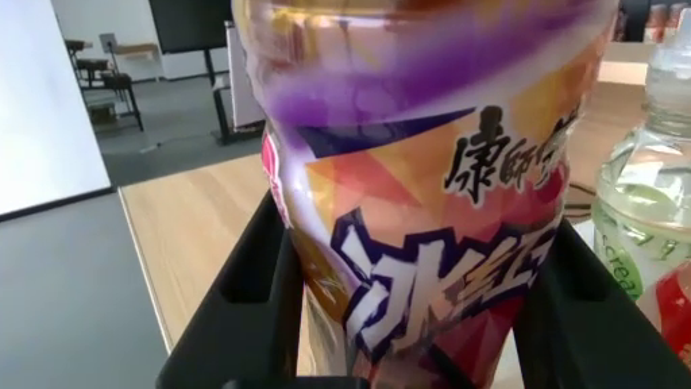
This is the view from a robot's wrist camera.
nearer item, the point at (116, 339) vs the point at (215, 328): The point at (215, 328).
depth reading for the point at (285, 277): 3.4 inches.
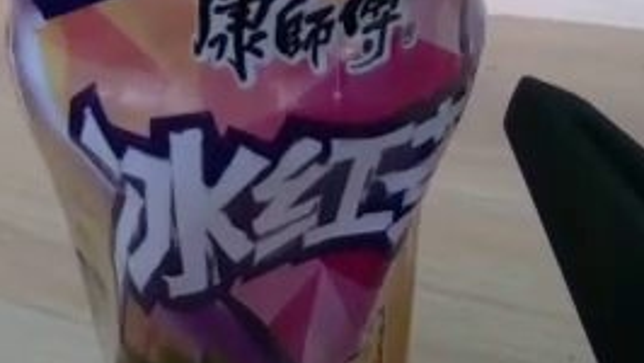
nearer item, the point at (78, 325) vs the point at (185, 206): The point at (185, 206).
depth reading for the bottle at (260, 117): 3.2 inches.
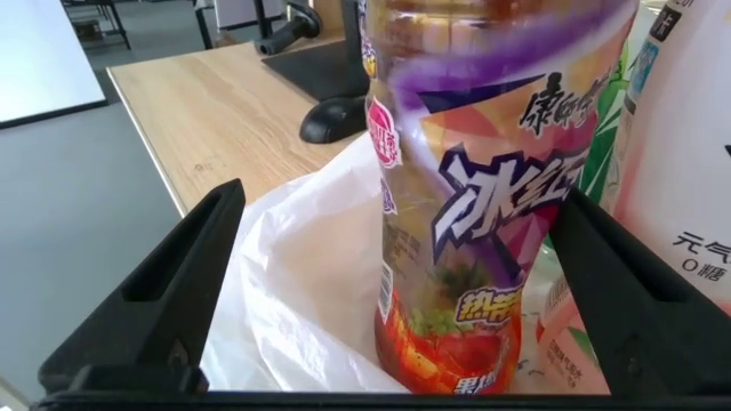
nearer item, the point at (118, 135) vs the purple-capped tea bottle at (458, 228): The purple-capped tea bottle at (458, 228).
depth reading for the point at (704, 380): 2.4 inches.
